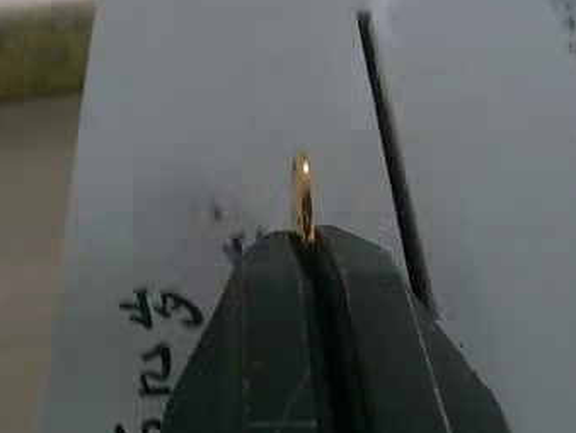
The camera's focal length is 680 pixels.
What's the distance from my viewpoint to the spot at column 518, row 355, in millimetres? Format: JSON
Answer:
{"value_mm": 117}
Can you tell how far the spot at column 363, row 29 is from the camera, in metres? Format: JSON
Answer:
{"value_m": 0.16}
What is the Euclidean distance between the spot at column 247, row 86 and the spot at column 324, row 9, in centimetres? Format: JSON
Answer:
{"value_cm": 3}
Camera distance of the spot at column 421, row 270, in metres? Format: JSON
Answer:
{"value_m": 0.12}
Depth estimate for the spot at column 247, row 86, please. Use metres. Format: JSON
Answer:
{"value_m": 0.14}
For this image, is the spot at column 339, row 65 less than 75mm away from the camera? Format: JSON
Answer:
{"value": false}
